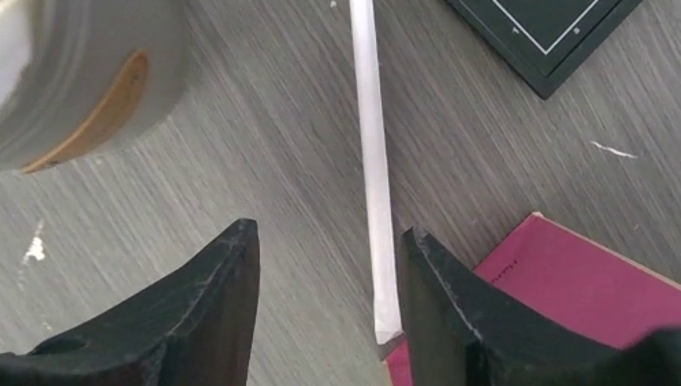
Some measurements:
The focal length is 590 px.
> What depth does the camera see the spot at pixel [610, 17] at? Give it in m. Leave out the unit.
0.270
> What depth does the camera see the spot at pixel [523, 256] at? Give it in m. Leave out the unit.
0.270
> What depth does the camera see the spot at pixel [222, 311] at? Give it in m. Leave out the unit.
0.101
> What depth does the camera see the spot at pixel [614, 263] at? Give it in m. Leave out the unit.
0.213
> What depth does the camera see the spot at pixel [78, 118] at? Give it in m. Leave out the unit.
0.174
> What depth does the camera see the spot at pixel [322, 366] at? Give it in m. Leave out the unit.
0.306
